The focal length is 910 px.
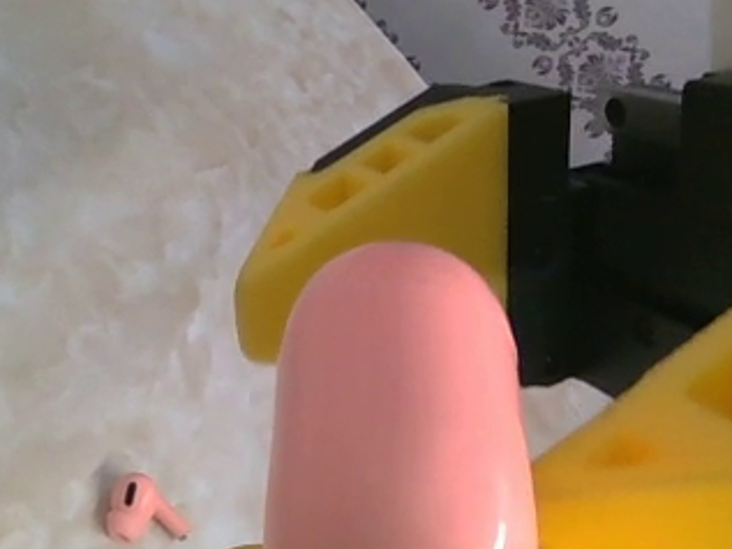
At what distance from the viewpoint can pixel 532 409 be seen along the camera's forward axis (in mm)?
503

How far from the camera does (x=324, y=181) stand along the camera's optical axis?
0.546ft

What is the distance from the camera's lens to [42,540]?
284mm

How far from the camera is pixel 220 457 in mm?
345

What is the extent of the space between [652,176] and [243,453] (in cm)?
22.2

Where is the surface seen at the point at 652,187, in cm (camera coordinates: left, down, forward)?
(-5.6, -1.7, 17.5)

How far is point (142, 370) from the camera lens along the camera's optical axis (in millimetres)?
339

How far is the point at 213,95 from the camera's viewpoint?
44.4cm

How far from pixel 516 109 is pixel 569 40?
1.604 ft

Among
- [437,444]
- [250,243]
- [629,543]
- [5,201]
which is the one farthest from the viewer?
[250,243]

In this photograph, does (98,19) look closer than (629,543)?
No

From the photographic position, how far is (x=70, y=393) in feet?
1.032

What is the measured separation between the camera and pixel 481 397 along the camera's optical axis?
69 millimetres

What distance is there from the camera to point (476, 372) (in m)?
0.071

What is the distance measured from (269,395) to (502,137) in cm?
23.2

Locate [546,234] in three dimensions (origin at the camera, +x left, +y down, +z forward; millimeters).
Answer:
(-35, -8, 179)

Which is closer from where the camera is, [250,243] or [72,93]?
[72,93]

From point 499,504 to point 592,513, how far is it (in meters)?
0.026

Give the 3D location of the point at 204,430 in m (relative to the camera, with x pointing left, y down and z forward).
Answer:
(0.061, 0.059, 0.346)

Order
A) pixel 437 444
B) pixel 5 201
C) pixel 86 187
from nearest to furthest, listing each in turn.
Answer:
pixel 437 444 < pixel 5 201 < pixel 86 187

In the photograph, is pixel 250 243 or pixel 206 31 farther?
pixel 206 31

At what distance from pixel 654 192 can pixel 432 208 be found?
44 millimetres

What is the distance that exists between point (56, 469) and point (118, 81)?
18.3 centimetres
